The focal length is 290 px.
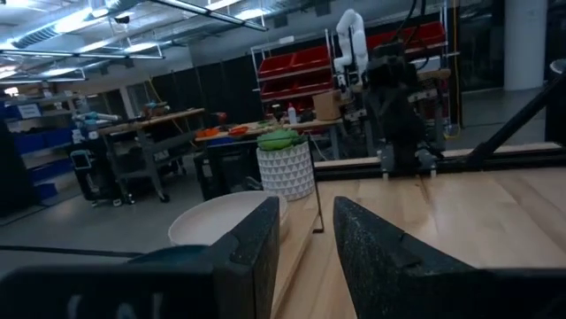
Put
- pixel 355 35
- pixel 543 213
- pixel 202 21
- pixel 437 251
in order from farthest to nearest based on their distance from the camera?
1. pixel 202 21
2. pixel 355 35
3. pixel 543 213
4. pixel 437 251

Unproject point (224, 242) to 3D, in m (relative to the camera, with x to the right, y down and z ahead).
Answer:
(-0.015, 0.020, 0.070)

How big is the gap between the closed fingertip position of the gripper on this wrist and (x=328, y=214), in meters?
0.47

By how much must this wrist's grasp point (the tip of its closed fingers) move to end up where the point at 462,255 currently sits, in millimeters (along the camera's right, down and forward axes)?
(228, 106, 271)

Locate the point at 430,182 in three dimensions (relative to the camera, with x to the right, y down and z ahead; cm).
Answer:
(31.7, 4.6, 62.3)

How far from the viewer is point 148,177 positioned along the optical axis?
383.3 centimetres

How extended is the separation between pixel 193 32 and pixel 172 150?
2.34 meters

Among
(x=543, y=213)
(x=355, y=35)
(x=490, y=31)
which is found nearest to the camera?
(x=543, y=213)

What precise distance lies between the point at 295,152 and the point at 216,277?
61.3 cm

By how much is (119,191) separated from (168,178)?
32.94 inches

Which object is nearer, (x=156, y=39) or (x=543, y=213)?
(x=543, y=213)

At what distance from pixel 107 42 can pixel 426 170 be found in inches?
235.73

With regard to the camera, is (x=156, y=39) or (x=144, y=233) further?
(x=156, y=39)

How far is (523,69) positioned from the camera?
13.413 ft

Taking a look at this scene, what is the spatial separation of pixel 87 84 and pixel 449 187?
614.8 cm

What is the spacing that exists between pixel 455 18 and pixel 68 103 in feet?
19.42

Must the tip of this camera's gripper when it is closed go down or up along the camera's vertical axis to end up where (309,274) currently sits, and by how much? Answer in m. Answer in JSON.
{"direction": "down", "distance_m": 0.138}

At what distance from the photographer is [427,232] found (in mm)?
448

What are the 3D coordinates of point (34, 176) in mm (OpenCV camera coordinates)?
(-3740, 220, 4236)

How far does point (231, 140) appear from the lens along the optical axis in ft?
9.98

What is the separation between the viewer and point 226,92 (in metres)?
4.49

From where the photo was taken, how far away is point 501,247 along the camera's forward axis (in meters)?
0.38

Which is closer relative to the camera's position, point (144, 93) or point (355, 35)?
point (355, 35)

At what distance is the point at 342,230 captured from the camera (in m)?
0.09

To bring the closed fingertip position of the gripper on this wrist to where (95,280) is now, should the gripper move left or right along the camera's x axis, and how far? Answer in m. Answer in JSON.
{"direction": "left", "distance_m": 0.033}

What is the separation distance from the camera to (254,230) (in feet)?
0.25

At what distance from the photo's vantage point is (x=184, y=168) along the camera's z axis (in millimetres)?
4365
